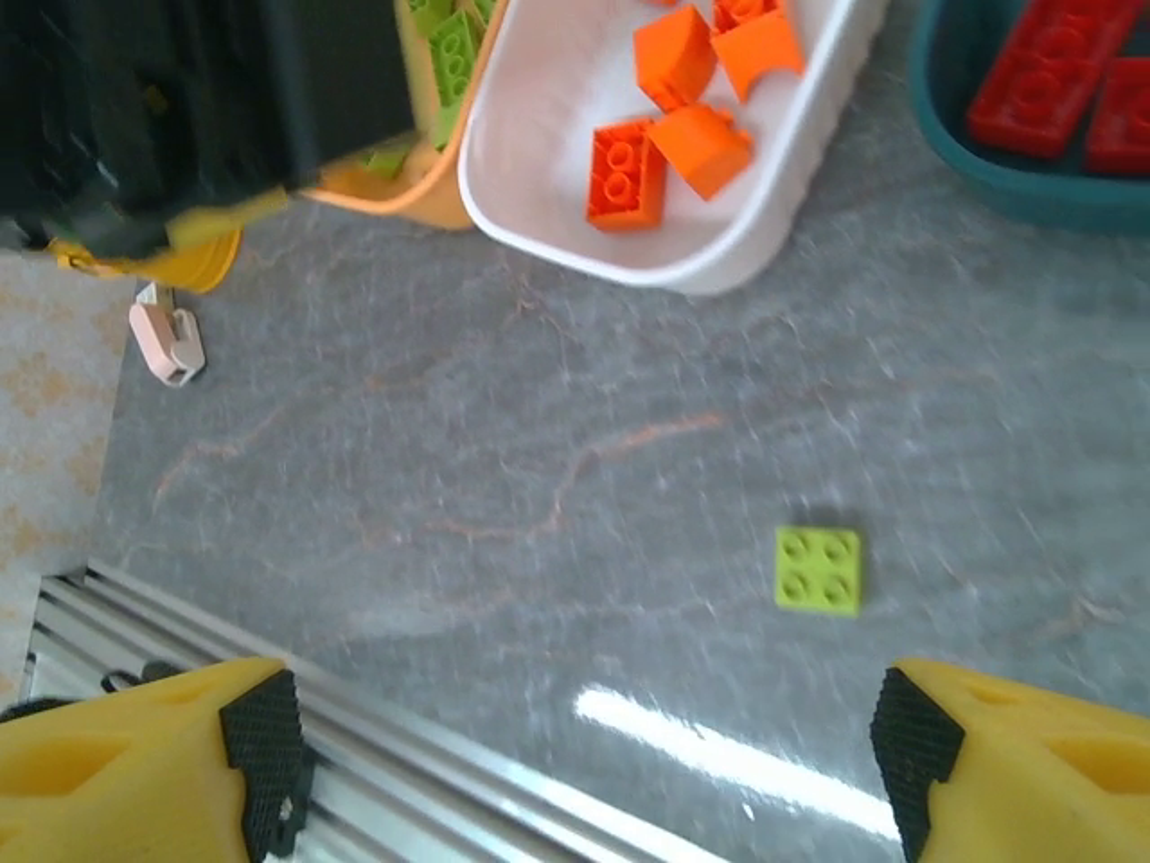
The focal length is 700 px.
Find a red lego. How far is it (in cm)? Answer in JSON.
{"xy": [1035, 94], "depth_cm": 25.4}
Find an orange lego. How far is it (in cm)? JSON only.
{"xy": [629, 169], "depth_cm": 34.0}
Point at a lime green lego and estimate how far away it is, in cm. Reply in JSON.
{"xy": [816, 558], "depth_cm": 27.9}
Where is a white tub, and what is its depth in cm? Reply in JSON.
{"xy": [561, 72], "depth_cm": 36.3}
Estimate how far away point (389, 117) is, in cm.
17.2
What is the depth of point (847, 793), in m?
0.281
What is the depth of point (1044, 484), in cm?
25.7
